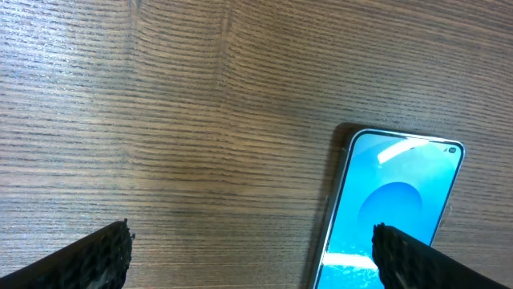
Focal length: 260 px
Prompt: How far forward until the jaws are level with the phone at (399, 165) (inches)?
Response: 1.9 in or so.

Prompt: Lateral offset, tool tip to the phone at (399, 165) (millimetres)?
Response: From here, 76 mm right.

